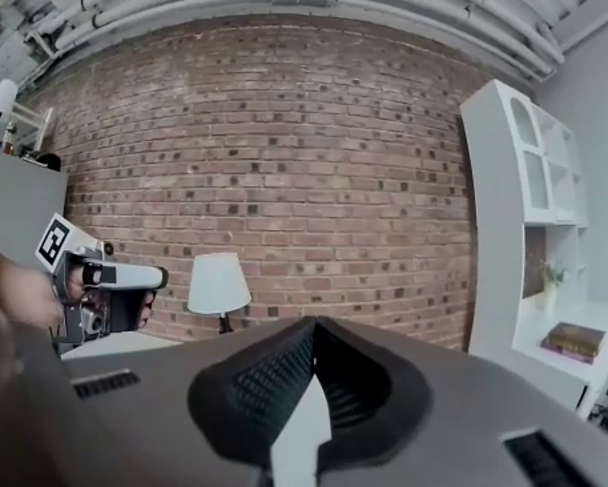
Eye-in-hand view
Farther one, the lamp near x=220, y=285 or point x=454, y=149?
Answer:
point x=454, y=149
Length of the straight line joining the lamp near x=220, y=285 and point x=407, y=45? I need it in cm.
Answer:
roughly 161.8cm
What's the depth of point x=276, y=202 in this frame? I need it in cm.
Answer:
roughly 79.9cm
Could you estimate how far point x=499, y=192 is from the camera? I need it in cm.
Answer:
roughly 61.4cm
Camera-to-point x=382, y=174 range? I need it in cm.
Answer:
roughly 81.0cm
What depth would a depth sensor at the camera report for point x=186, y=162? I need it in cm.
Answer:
roughly 77.5cm
